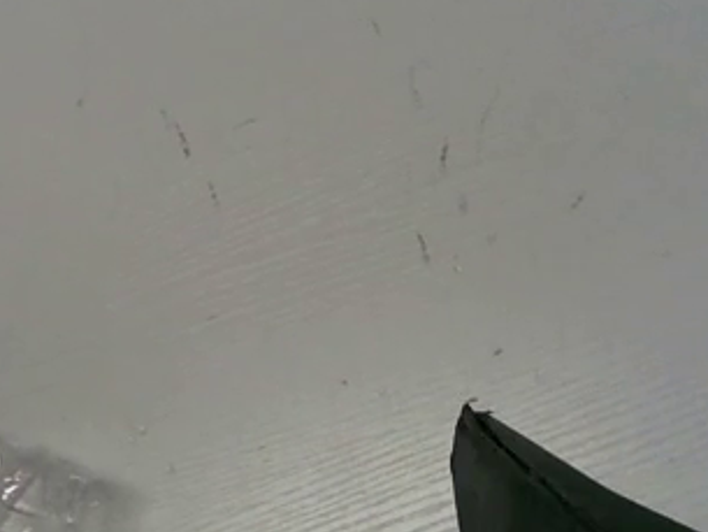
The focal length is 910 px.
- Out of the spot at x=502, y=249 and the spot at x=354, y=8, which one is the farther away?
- The spot at x=354, y=8.
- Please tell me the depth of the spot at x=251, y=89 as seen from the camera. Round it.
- 17 in.
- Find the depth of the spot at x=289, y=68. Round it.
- 17 in.
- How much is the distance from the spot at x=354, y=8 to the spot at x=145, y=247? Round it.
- 6 in.
